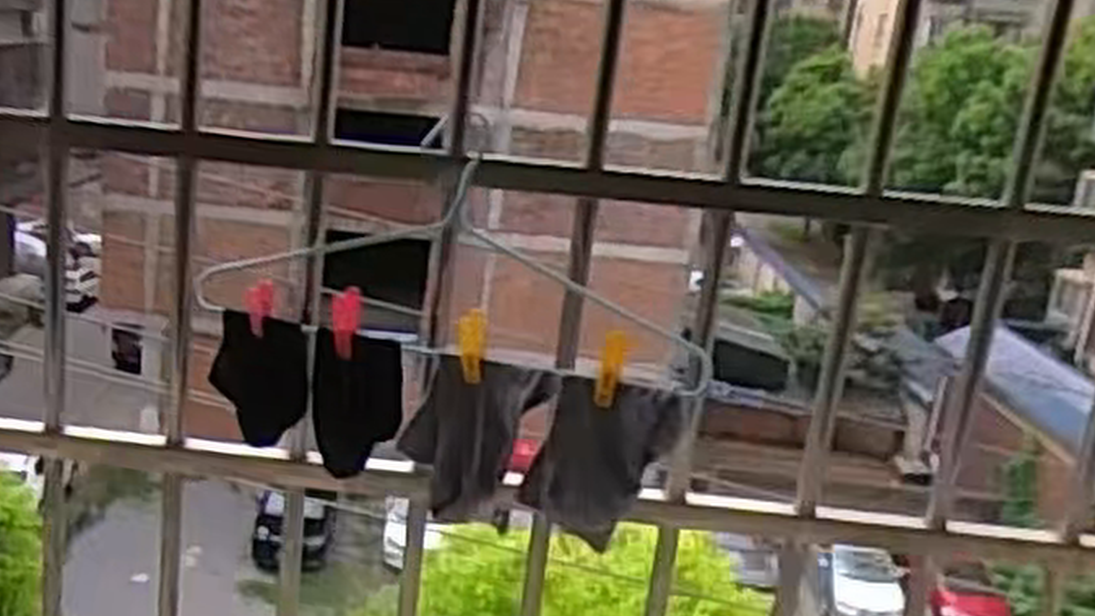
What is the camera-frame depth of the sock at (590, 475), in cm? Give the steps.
Opposite edges: (654, 387), (593, 550)
Real size parallel to the image plane ≈ 13.0 cm
Apparent size = √((654 − 593)² + (550 − 387)²) = 174 px
Focal length ≈ 1230 px
Depth = focal length × real size / apparent size = 1230 × 13.0 / 174 = 91.9 cm
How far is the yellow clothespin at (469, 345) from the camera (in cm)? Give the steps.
Opposite edges: (471, 308), (471, 383)
Real size parallel to the image plane ≈ 5.8 cm
Apparent size = 383 − 308 = 75 px
Depth = focal length × real size / apparent size = 1230 × 5.8 / 75 = 95.1 cm
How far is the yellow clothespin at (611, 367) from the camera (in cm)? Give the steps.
Opposite edges: (620, 330), (599, 405)
Real size parallel to the image plane ≈ 5.8 cm
Apparent size = √((620 − 599)² + (405 − 330)²) = 78 px
Depth = focal length × real size / apparent size = 1230 × 5.8 / 78 = 91.5 cm
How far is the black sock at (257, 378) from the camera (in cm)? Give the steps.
Opposite edges: (268, 316), (268, 447)
Real size parallel to the image plane ≈ 11.1 cm
Apparent size = 447 − 316 = 131 px
Depth = focal length × real size / apparent size = 1230 × 11.1 / 131 = 104.2 cm
